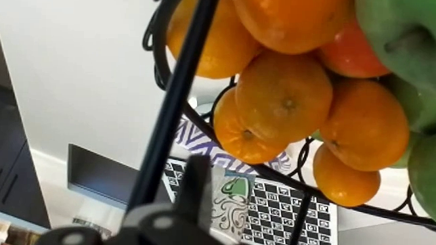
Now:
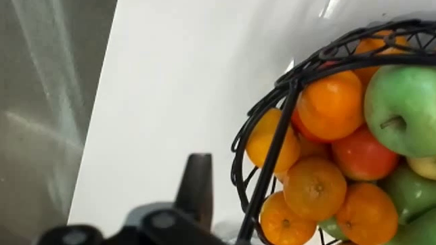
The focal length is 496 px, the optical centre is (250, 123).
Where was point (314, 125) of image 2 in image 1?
[265, 30]
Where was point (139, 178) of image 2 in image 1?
[70, 39]
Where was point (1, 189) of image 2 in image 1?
out of view
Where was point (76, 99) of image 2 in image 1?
out of view
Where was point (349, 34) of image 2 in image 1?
out of view
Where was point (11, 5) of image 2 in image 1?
out of view
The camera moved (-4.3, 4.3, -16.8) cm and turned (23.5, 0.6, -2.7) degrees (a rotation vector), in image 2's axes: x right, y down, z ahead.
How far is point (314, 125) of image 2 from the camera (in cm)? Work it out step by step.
Same point in image 1: (265, 30)
Lens distortion: small
With the camera's turn undone = (265, 30) rotated by (-23.5, -0.6, 2.7) degrees = (259, 237)
Parallax in y = 237 - 125 = 112 px
Pixels from centre = 237 - 123 = 114 px
Depth = (focal length * move down - pixels from centre * move ahead) / parallax = (496 * 4.3 - 114 * (-16.8)) / 112 = (2132.8 - (-1915.2)) / 112 = 4048 / 112 = 36.1 cm
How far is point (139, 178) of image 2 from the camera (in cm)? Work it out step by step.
Same point in image 1: (70, 39)
Lens distortion: small
With the camera's turn undone = (70, 39) rotated by (-23.5, -0.6, 2.7) degrees = (61, 237)
Parallax in x = 61 - 139 = -78 px
Pixels from centre = 61 - 250 = -189 px
Depth = (focal length * move right - pixels from centre * move ahead) / parallax = (496 * (-4.3) - (-189) * (-16.8)) / (-78) = (-2132.8 - 3175.2) / (-78) = -5308 / (-78) = 68.1 cm
